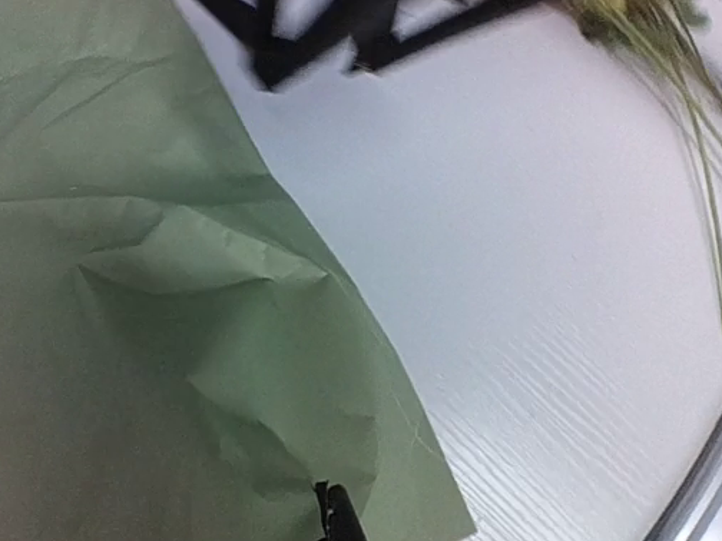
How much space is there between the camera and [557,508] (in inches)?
9.00

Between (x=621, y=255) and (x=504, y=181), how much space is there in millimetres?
88

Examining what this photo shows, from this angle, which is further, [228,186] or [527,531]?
[228,186]

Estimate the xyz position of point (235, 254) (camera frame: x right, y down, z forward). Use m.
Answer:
(-0.067, -0.009, 0.255)

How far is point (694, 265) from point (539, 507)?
189 mm

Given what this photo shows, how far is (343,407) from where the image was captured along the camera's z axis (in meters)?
0.24

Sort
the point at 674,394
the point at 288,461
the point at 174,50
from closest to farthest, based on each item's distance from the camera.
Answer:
the point at 288,461
the point at 674,394
the point at 174,50

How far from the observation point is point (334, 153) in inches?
11.13

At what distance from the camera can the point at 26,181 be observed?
0.830ft

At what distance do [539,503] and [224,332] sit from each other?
18.9 cm

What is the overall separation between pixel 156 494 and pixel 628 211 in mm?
318

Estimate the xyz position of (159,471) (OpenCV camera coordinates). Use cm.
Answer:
(-9.2, 9.5, 20.1)

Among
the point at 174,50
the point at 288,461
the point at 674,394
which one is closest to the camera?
the point at 288,461

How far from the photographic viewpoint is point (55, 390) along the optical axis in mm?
207

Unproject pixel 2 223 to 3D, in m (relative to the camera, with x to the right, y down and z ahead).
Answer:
(-0.219, -0.027, 0.241)

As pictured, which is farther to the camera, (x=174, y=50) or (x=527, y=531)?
(x=174, y=50)

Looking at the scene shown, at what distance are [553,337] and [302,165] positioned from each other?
0.571 ft

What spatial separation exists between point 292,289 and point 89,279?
0.369ft

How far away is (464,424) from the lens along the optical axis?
240 mm

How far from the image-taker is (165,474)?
201 millimetres

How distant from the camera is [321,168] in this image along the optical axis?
0.914ft

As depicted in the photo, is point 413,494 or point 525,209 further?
point 525,209

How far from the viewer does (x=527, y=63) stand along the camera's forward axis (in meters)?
0.32
